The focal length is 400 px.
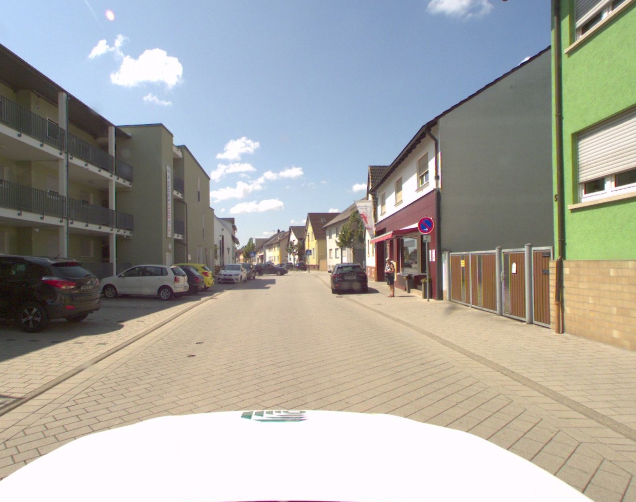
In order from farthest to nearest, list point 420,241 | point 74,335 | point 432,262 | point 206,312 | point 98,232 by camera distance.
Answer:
point 98,232
point 420,241
point 432,262
point 206,312
point 74,335

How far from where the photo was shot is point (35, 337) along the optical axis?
7.31m

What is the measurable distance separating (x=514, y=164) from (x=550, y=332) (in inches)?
341

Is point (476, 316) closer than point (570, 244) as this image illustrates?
No

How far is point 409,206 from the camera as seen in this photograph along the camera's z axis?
1905 cm

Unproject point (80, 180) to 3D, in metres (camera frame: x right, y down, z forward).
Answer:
(-13.73, -4.01, 21.34)

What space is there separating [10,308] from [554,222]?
1150cm

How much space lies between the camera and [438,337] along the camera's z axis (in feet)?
26.7

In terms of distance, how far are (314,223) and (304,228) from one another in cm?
411

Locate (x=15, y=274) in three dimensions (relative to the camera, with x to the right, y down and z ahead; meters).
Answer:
(-6.71, 0.52, 7.99)

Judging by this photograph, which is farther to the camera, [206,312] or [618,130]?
[206,312]

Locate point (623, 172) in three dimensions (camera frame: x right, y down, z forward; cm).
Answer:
(508, -129, 750)

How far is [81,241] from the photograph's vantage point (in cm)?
2235

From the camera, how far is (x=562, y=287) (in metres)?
8.27

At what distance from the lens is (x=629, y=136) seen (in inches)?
274

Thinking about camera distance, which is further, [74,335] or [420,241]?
[420,241]

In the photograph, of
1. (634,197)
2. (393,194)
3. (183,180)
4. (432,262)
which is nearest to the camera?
(634,197)

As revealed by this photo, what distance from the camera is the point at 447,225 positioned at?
15.2m

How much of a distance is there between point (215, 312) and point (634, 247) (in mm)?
9640

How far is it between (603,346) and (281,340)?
5.21 metres

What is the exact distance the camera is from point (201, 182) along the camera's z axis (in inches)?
1333

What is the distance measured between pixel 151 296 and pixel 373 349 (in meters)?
12.9

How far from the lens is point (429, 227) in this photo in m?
14.8
